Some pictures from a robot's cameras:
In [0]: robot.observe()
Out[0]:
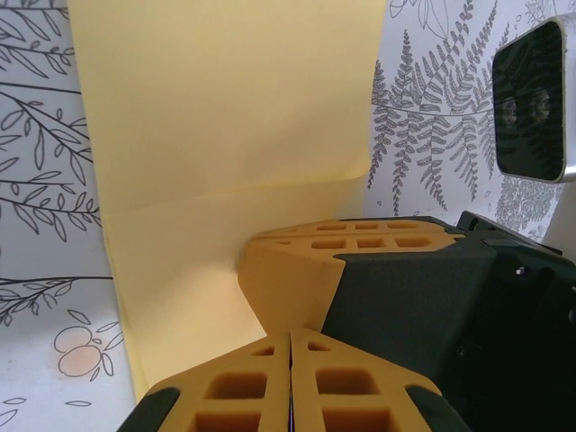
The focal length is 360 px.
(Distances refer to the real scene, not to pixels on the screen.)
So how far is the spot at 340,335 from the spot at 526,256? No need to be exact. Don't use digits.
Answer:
five centimetres
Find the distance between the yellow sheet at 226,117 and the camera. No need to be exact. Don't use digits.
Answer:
ten centimetres
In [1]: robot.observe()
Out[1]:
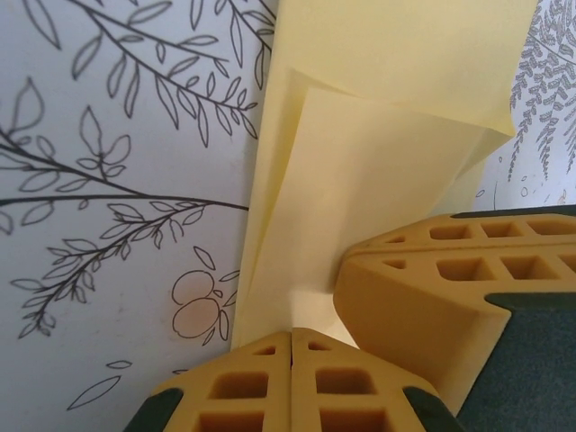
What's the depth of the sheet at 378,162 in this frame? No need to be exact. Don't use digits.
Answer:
nine centimetres
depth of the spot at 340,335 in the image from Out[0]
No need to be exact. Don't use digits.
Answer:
nine centimetres
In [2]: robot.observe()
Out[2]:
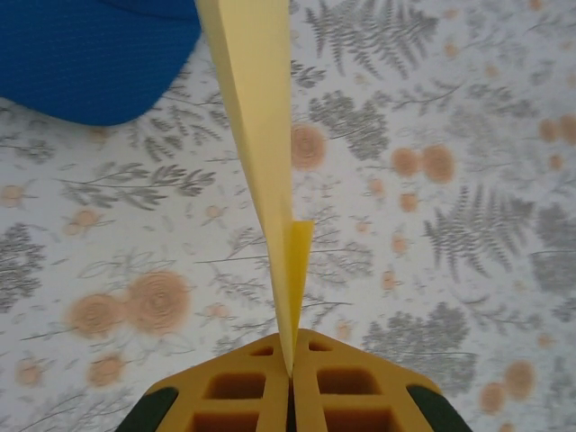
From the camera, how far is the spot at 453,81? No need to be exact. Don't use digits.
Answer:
thirty-eight centimetres
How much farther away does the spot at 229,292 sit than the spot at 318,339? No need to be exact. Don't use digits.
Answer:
nineteen centimetres
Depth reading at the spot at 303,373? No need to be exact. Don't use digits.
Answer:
seven centimetres
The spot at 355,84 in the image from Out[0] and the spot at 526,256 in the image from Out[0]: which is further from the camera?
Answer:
the spot at 355,84 in the image from Out[0]
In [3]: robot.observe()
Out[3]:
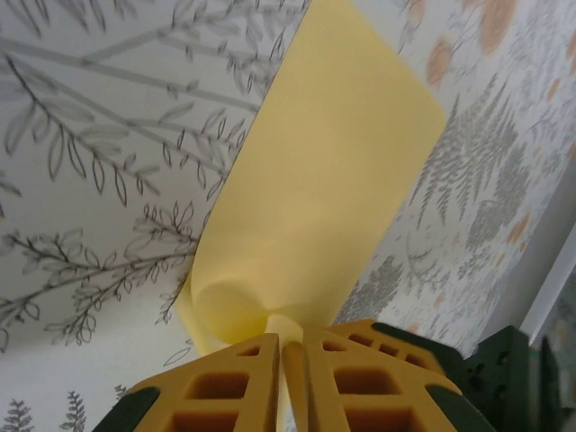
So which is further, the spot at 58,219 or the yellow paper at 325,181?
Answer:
the yellow paper at 325,181
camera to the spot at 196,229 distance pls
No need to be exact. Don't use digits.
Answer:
ten centimetres
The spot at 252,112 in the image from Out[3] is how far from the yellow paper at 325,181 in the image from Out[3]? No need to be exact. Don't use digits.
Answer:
four centimetres
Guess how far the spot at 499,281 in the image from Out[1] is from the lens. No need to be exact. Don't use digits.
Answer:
seven centimetres
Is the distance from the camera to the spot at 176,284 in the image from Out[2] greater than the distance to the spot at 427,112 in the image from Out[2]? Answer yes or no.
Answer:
no
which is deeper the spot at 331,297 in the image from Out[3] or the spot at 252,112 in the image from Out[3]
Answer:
the spot at 331,297 in the image from Out[3]
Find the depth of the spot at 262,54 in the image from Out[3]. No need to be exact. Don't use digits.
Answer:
nine centimetres
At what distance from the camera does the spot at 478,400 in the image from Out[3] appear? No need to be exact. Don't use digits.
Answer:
fourteen centimetres
